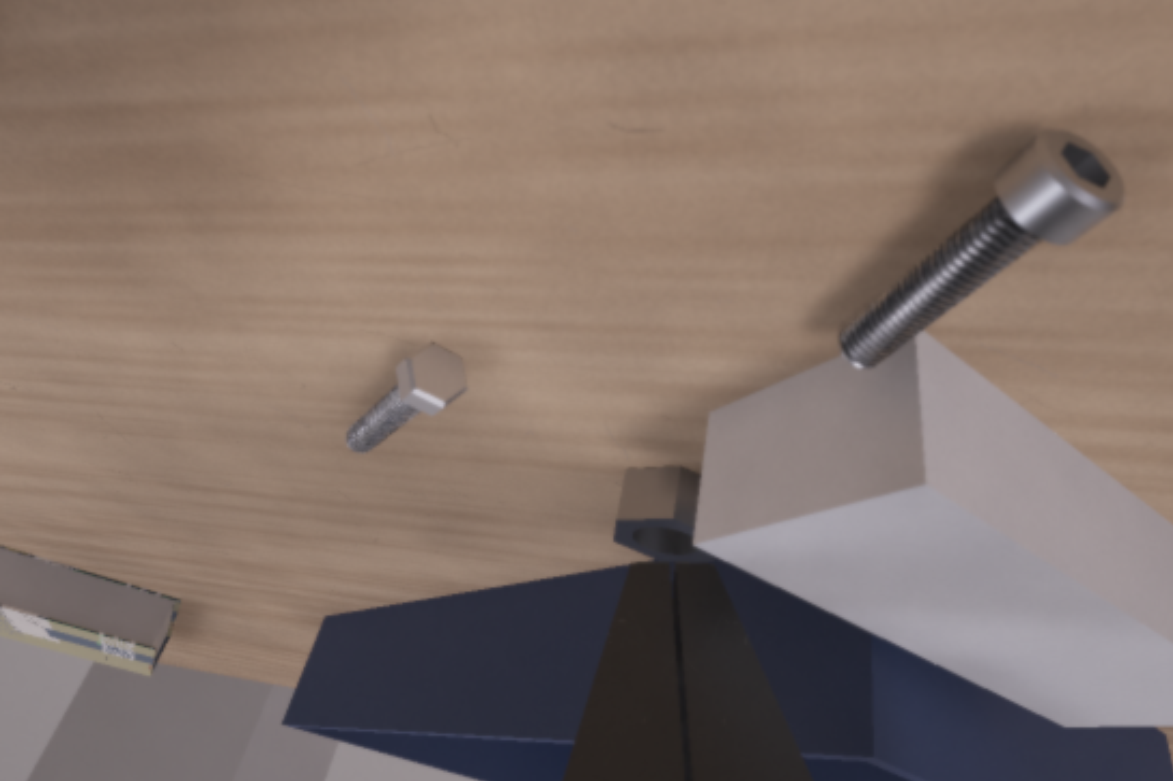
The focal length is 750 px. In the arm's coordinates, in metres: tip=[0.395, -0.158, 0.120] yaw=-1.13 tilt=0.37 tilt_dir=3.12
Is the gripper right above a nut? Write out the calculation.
Nut: pixel (659, 506)
Where the gripper would land: (686, 461)
Offset right in the picture ≈ -0.004 m
Offset up in the picture ≈ -0.003 m
Picture right, in the arm's axes = (cos(yaw), sin(yaw)) = (cos(-1.13), sin(-1.13)) = (0.427, -0.904)
Picture up, in the arm's axes = (-sin(yaw), cos(yaw)) = (0.904, 0.427)
Move = offset right × picture right + offset up × picture up = -0.004 × (0.427, -0.904) + (-0.003) × (0.904, 0.427) = (-0.004, 0.002) m
Goal = tip + move = (0.395, -0.158) + (-0.004, 0.002) = (0.391, -0.156) m
Length of the move = √((-0.004)² + 0.002²) = 0.004 m
Lined up (within 0.02 m)? 0.004 < 0.02, so yes
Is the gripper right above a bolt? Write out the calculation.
Bolt: pixel (420, 388)
Where the gripper would land: (686, 461)
Offset right in the picture ≈ -0.041 m
Offset up in the picture ≈ 0.026 m
Picture right, in the arm's axes = (cos(yaw), sin(yaw)) = (cos(-1.13), sin(-1.13)) = (0.427, -0.904)
Picture up, in the arm's axes = (-sin(yaw), cos(yaw)) = (0.904, 0.427)
Move = offset right × picture right + offset up × picture up = -0.041 × (0.427, -0.904) + 0.026 × (0.904, 0.427) = (0.006, 0.048) m
Goal = tip + move = (0.395, -0.158) + (0.006, 0.048) = (0.401, -0.110) m
Length of the move = √(0.006² + 0.048²) = 0.048 m
Lined up (within 0.02 m)? 0.048 ≥ 0.02, so no
